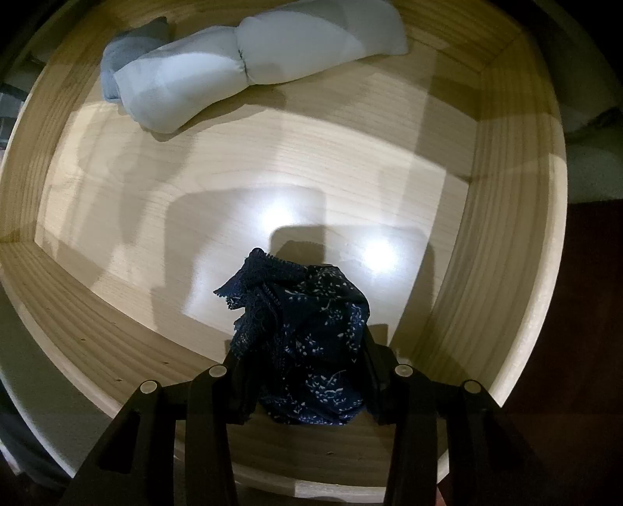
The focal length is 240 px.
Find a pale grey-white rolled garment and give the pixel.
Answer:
[249, 66]

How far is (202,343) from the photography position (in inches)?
6.03

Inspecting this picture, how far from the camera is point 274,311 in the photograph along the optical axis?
86 millimetres

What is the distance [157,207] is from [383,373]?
0.564ft

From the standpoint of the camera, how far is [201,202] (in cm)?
14.2

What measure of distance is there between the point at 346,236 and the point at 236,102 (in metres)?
0.123

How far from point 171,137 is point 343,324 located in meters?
0.173

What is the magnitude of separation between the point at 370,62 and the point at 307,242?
0.485 ft

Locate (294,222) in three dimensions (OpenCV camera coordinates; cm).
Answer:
(-1.1, -2.6, 14.3)

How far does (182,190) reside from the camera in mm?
142

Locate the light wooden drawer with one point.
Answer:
[518, 272]

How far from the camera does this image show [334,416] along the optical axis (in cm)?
8.3

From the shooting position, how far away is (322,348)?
8.5 centimetres

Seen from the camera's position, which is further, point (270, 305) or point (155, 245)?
point (155, 245)

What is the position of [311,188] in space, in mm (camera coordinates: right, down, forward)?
(0, -46, 141)

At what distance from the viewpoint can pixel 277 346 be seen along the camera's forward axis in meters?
0.084

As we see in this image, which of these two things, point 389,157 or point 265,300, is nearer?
point 265,300

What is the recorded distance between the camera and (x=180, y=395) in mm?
62
